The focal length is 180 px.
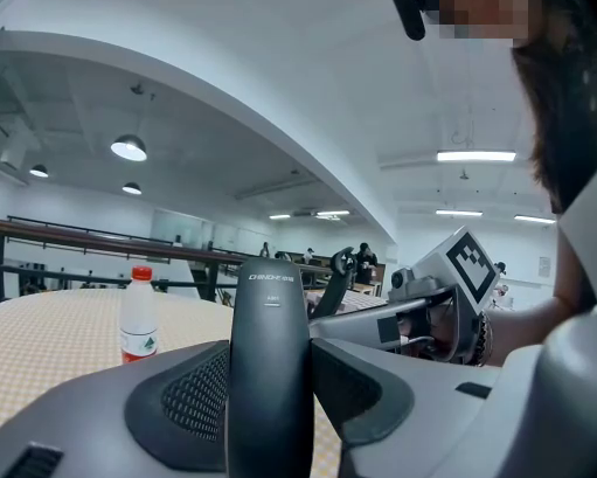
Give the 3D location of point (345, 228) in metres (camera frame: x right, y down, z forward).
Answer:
(1.728, -0.394, 6.522)

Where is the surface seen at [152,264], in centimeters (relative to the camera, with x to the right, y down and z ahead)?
(-497.1, 82.7, 474.8)

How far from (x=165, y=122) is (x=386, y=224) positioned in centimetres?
537.2

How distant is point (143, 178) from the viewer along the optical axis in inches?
155.34

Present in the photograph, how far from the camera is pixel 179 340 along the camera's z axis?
36.3 centimetres

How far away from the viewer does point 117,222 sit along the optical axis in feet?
12.422

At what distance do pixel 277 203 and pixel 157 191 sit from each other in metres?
4.276

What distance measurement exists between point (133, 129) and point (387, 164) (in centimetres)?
556.6

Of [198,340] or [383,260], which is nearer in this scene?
[198,340]

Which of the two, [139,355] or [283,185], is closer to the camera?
[139,355]

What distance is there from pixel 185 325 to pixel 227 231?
6.134m

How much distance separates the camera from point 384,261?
5653 millimetres

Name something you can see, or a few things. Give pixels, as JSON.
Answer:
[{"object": "handset", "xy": [269, 385]}]

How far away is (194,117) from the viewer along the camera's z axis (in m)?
2.553

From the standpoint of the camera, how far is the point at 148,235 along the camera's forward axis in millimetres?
4592

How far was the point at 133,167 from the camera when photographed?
134.07 inches

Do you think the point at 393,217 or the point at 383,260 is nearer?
the point at 393,217

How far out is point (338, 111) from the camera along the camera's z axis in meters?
2.447
